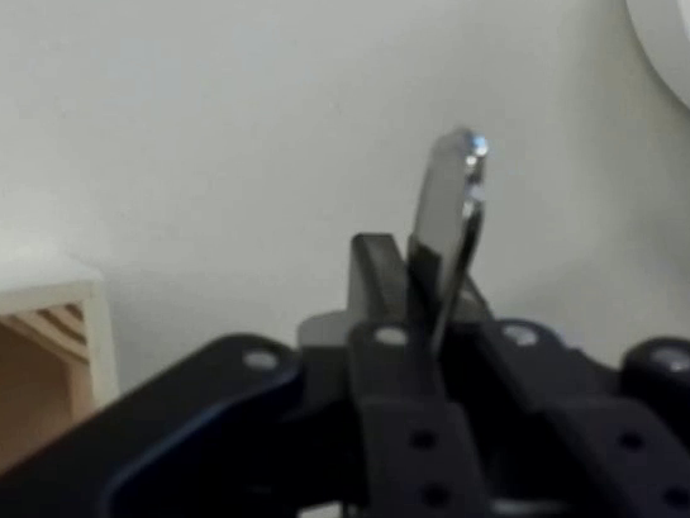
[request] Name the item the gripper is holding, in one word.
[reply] Utensil
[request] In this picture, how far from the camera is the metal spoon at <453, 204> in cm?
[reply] ~14.2 centimetres
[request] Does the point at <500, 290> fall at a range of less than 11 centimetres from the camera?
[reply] no
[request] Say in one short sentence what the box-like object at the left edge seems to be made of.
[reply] It seems to be made of wood.
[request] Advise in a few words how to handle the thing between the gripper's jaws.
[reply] Grip firmly so it doesn't twist
